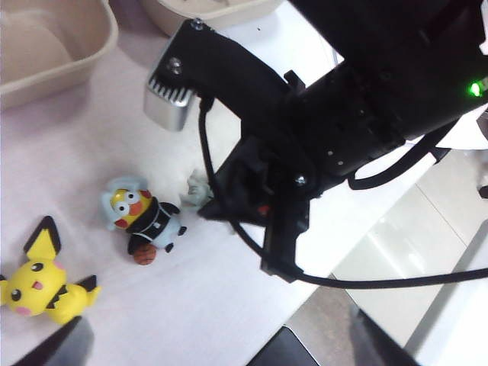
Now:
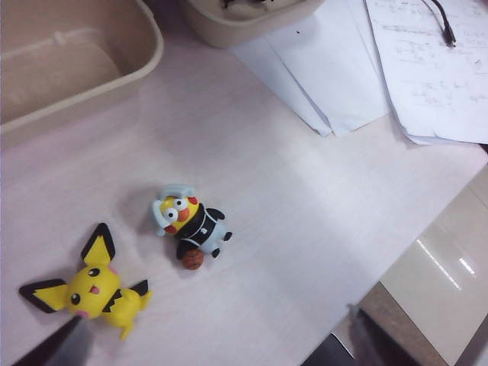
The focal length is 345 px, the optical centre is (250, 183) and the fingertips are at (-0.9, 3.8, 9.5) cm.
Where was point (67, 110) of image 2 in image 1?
[10, 96]
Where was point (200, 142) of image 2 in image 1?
[156, 134]
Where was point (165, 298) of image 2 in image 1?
[115, 293]
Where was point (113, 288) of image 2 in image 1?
[58, 283]
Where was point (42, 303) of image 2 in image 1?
out of view
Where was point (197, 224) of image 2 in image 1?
[149, 218]
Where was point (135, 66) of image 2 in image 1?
[87, 52]
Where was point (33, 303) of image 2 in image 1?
out of view
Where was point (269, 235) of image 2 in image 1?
[225, 231]
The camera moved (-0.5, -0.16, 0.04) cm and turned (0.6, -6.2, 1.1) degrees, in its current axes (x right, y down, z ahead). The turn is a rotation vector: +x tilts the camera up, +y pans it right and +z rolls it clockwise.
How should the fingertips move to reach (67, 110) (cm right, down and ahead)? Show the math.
Same point in image 1: (10, 96)
Lens distortion: small
Without the rotation = (10, 96) rotated by (-0.6, 6.2, -1.1) degrees = (61, 109)
Shift in x = 61 - 67 = -6 px, too small to triangulate
Estimated depth ≈ 23.7 cm
Right of the camera = (x - centre x) * depth / focal length = (67 - 250) * 23.7 / 345 = -12.6 cm
Down from the camera = (y - centre y) * depth / focal length = (110 - 183) * 23.7 / 345 = -5.0 cm
Offset = (right, down, depth) - fingertips = (-12.6, -5.0, 23.7) - (-0.9, 3.8, 9.5) = (-11.7, -8.8, 14.2) cm
Between the fingers? no
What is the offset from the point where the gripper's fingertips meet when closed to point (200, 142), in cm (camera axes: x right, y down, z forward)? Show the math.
Same point in image 1: (156, 134)
Lens distortion: small
Without the rotation = (156, 134) rotated by (-0.6, 6.2, -1.1) degrees = (194, 140)
Shift in x = 194 - 200 = -6 px, too small to triangulate
Estimated depth ≈ 30.0 cm
Right of the camera = (x - centre x) * depth / focal length = (200 - 250) * 30.0 / 345 = -4.3 cm
Down from the camera = (y - centre y) * depth / focal length = (142 - 183) * 30.0 / 345 = -3.6 cm
Offset = (right, down, depth) - fingertips = (-4.3, -3.6, 30.0) - (-0.9, 3.8, 9.5) = (-3.4, -7.4, 20.5) cm
Between the fingers? no
